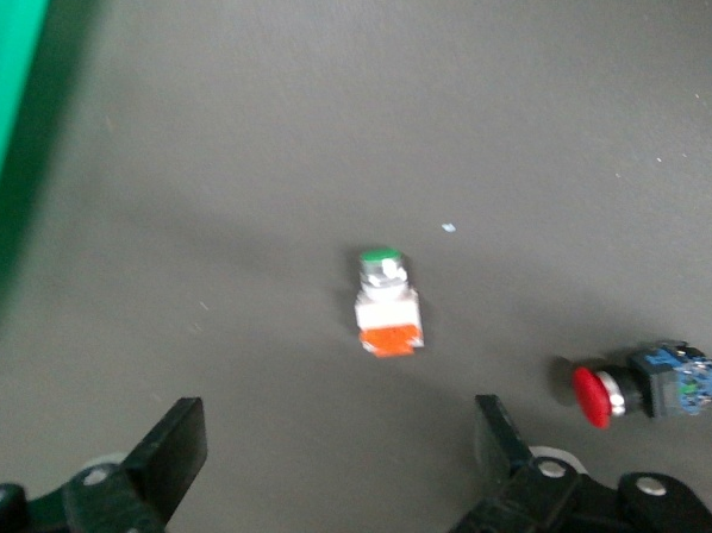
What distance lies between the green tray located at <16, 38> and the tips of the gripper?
Close to 271 mm.
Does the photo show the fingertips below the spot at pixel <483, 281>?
Yes.
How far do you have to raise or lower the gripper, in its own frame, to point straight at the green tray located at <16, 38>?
Go 171 mm up.
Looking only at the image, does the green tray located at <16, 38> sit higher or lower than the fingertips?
In the image, the green tray located at <16, 38> appears higher than the fingertips.
